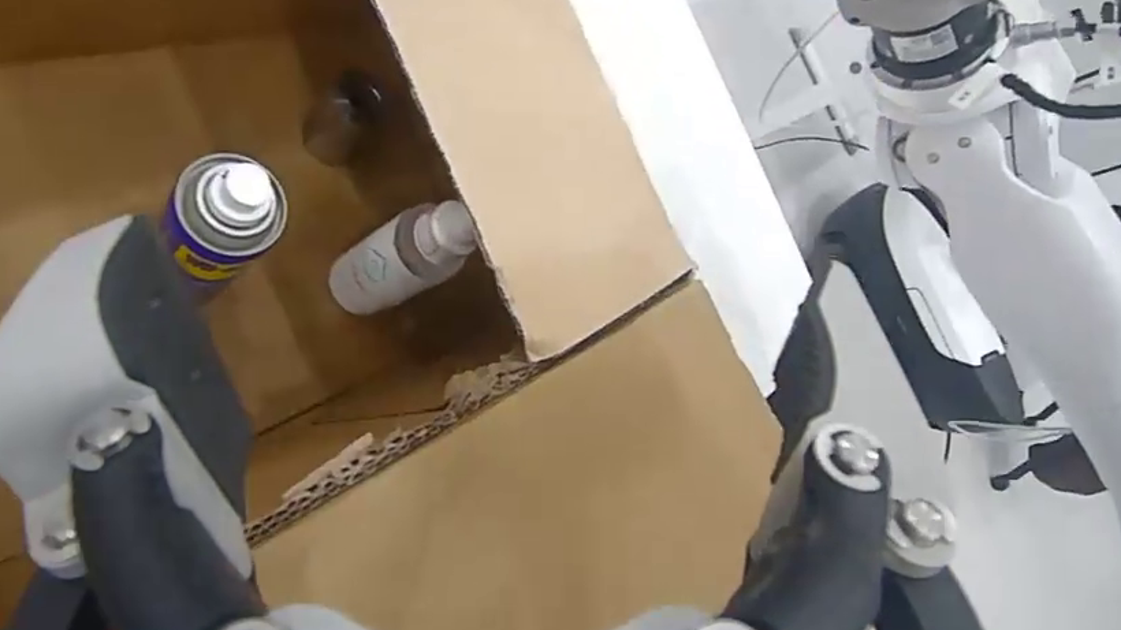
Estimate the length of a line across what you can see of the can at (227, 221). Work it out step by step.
True span ≈ 4.5 cm
Edge pixels: (187, 168), (256, 260)
Span in the image = sqrt((256 - 187)^2 + (260 - 168)^2) = 115 px
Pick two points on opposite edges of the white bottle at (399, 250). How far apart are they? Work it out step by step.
True span ≈ 3.7 cm
Edge pixels: (386, 223), (420, 292)
Span in the image = sqrt((420 - 386)^2 + (292 - 223)^2) = 77 px
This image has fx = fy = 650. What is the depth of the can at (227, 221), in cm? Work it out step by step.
Distance from the camera = focal length * true span / span in the image = 650 * 4.5 / 115 = 25.4 cm
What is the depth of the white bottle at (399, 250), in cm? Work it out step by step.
Distance from the camera = focal length * true span / span in the image = 650 * 3.7 / 77 = 31.2 cm
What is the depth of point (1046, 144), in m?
0.36
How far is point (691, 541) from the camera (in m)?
0.25
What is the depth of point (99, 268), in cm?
9.2
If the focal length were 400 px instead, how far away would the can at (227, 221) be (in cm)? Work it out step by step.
Distance from the camera = focal length * true span / span in the image = 400 * 4.5 / 115 = 15.7 cm
